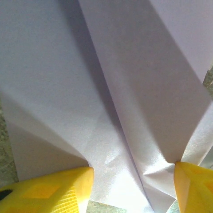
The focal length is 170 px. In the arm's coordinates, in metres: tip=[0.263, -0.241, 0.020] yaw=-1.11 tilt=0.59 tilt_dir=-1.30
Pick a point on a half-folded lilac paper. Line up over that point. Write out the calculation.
Half-folded lilac paper: pixel (116, 88)
Where the gripper would land: (120, 159)
Error right in the image ≈ -0.002 m
Error up in the image ≈ 0.047 m
Image right, in the arm's axes = (cos(yaw), sin(yaw)) = (cos(-1.11), sin(-1.11)) = (0.445, -0.896)
Image up, in the arm's axes = (-sin(yaw), cos(yaw)) = (0.896, 0.445)
Move = error right · image right + error up · image up = -0.002 · (0.445, -0.896) + 0.047 · (0.896, 0.445) = (0.041, 0.023) m
New position = tip + move = (0.263, -0.241) + (0.041, 0.023) = (0.304, -0.218) m
Distance to move = √(0.041² + 0.023²) = 0.047 m
Lined up to begin with (within 0.02 m)? 0.047 ≥ 0.02, so no
